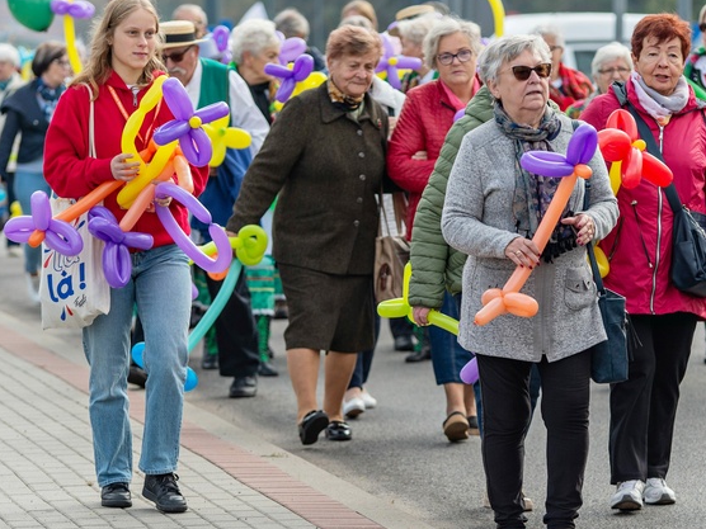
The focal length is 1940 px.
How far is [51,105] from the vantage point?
14096 mm

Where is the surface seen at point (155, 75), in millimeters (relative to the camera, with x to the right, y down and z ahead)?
(-724, -694, 7163)

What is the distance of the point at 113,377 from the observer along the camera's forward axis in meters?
7.26

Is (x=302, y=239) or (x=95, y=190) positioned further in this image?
(x=302, y=239)

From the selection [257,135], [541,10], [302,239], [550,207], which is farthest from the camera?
[541,10]

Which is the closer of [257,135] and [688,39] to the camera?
[688,39]

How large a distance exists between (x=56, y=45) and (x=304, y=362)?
617cm

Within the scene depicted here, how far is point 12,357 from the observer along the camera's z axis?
11768mm

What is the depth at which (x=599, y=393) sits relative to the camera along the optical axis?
10432 millimetres

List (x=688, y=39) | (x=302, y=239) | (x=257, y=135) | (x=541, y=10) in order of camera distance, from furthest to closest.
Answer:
(x=541, y=10) → (x=257, y=135) → (x=302, y=239) → (x=688, y=39)

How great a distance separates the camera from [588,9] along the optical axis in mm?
68857

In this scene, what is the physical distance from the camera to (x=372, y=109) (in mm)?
8683

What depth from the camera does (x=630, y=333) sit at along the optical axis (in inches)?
271

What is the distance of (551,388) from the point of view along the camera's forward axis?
6401mm

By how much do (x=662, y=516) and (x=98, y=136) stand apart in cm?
250

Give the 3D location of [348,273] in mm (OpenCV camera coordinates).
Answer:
(-20, 40, 8656)

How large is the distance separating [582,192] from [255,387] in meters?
4.48

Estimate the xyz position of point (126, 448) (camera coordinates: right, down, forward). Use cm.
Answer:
(-84, 68, 724)

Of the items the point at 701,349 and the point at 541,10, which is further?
the point at 541,10

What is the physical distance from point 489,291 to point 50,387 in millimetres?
4893

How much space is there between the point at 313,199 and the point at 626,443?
2.07 m

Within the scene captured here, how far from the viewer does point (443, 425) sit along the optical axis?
9037 mm

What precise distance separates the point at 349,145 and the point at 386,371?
124 inches
